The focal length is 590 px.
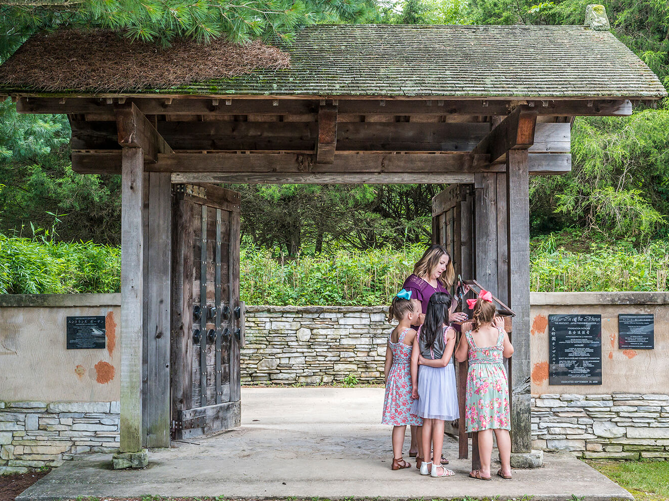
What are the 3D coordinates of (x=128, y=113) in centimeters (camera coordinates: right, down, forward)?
(-175, -116, 506)

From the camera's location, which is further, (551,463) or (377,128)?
(377,128)

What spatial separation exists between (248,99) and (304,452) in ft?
11.0

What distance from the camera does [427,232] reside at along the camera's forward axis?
16544 mm

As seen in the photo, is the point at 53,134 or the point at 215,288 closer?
the point at 215,288

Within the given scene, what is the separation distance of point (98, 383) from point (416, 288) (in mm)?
3221

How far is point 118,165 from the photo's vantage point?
632cm

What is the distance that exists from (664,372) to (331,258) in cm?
689

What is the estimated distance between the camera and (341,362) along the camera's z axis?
10663mm

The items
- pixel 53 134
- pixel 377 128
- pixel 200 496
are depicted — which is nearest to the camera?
pixel 200 496

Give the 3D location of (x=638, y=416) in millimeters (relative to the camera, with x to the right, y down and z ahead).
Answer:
(3058, 1676, 5951)

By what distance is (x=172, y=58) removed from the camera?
5210mm

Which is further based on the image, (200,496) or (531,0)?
(531,0)

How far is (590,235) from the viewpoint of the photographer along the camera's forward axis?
1467cm

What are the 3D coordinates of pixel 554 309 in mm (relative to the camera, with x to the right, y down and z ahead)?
(2225, 598, 6000)

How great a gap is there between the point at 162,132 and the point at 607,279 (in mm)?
6297

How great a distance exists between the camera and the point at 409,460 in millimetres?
5386

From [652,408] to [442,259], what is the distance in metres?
2.85

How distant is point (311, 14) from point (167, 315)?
11.3ft

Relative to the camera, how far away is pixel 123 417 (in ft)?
16.5

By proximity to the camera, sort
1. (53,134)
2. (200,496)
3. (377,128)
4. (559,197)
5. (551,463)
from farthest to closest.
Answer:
(559,197) > (53,134) > (377,128) > (551,463) > (200,496)

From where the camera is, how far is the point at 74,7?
5173mm

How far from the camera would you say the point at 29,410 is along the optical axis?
5.77 meters
